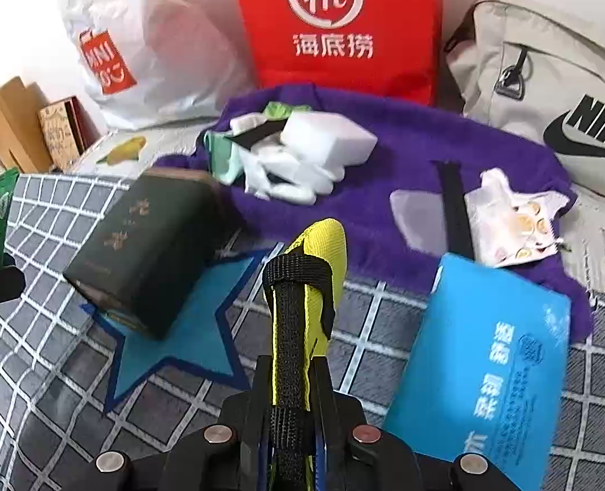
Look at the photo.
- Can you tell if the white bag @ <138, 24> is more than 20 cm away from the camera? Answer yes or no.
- Yes
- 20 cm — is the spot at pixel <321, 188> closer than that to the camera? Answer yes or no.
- No
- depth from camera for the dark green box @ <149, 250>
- 21.6 cm
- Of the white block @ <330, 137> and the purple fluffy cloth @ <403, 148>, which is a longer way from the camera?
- The purple fluffy cloth
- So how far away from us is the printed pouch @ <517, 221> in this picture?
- 24.0 cm
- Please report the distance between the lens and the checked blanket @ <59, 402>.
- 20.3 cm
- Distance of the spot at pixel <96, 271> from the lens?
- 20.7 cm
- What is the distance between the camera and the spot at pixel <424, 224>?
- 26.8 cm
